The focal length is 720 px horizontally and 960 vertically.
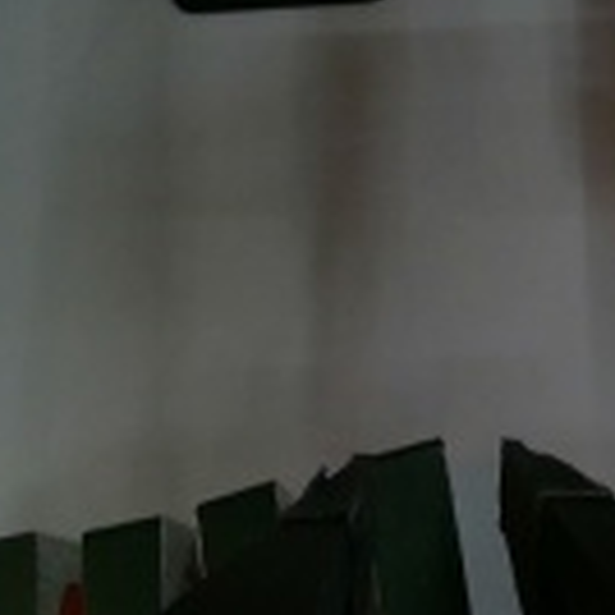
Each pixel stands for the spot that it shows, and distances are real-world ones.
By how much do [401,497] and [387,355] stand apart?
56 mm

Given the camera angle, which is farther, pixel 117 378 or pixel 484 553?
pixel 117 378

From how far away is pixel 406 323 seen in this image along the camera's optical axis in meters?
0.21

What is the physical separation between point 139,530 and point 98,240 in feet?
0.27

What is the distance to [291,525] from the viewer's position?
109mm

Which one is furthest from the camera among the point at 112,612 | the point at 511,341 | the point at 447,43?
the point at 447,43

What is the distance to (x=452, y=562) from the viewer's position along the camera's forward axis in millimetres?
151

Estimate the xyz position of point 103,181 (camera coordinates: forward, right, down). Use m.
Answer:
(0.238, -0.063, -0.029)

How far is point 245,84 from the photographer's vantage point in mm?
238

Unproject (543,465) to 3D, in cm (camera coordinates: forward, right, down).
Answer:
(12.2, 4.2, 2.1)

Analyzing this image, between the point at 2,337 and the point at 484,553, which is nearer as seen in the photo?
the point at 484,553

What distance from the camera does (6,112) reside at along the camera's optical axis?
250mm

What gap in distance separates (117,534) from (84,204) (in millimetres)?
92

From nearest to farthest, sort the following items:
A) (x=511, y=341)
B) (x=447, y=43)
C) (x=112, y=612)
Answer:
(x=112, y=612) → (x=511, y=341) → (x=447, y=43)

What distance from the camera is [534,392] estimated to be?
19.8 cm

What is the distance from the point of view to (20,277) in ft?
0.77

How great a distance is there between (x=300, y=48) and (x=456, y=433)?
0.11 metres

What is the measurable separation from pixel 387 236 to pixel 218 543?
0.09 meters

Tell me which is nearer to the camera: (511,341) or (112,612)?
(112,612)

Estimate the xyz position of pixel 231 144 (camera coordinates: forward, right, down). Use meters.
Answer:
(0.233, -0.023, -0.038)

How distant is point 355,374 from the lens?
20.8 centimetres

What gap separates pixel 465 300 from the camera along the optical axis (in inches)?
8.20

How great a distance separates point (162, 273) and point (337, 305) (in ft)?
0.18
